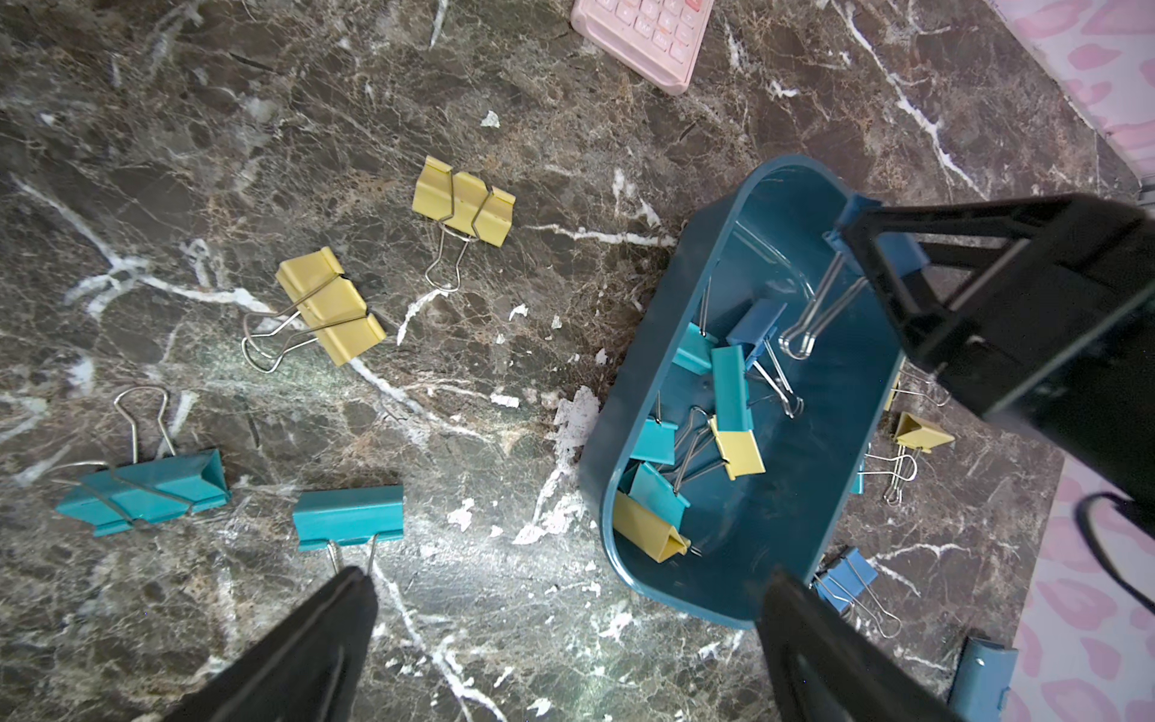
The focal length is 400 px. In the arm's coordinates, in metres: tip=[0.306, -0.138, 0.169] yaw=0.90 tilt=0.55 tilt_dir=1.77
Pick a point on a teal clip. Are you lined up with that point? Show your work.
Teal clip: pixel (343, 517)
Spot straight below the gripper: (467, 438)
Offset right in the image ≈ -0.065 m
Offset up in the image ≈ -0.030 m
Image right, in the arm's axes = (cos(yaw), sin(yaw)) = (cos(0.90), sin(0.90)) = (0.622, 0.783)
Image up, in the arm's axes = (-sin(yaw), cos(yaw)) = (-0.783, 0.622)
Move = offset right × image right + offset up × image up = -0.065 × (0.622, 0.783) + (-0.030) × (-0.783, 0.622) = (-0.017, -0.070) m
Goal = tip + move = (0.306, -0.138) + (-0.017, -0.070) = (0.289, -0.208) m
Distance to move = √((-0.017)² + (-0.070)²) = 0.072 m
Lined up (within 0.02 m)? 0.072 ≥ 0.02, so no
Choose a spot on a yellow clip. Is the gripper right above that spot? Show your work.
Yellow clip: pixel (639, 524)
Spot straight below the gripper: (467, 438)
Offset right in the image ≈ 0.093 m
Offset up in the image ≈ -0.048 m
Image right, in the arm's axes = (cos(yaw), sin(yaw)) = (cos(0.90), sin(0.90)) = (0.622, 0.783)
Image up, in the arm's axes = (-sin(yaw), cos(yaw)) = (-0.783, 0.622)
Move = offset right × image right + offset up × image up = 0.093 × (0.622, 0.783) + (-0.048) × (-0.783, 0.622) = (0.095, 0.043) m
Goal = tip + move = (0.306, -0.138) + (0.095, 0.043) = (0.401, -0.095) m
Distance to move = √(0.095² + 0.043²) = 0.104 m
Lined up (within 0.02 m)? 0.104 ≥ 0.02, so no
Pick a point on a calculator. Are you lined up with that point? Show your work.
Calculator: pixel (651, 33)
Spot straight below the gripper: (467, 438)
Offset right in the image ≈ 0.107 m
Offset up in the image ≈ 0.223 m
Image right, in the arm's axes = (cos(yaw), sin(yaw)) = (cos(0.90), sin(0.90)) = (0.622, 0.783)
Image up, in the arm's axes = (-sin(yaw), cos(yaw)) = (-0.783, 0.622)
Move = offset right × image right + offset up × image up = 0.107 × (0.622, 0.783) + 0.223 × (-0.783, 0.622) = (-0.108, 0.222) m
Goal = tip + move = (0.306, -0.138) + (-0.108, 0.222) = (0.198, 0.084) m
Distance to move = √((-0.108)² + 0.222²) = 0.247 m
Lined up (within 0.02 m)? 0.247 ≥ 0.02, so no
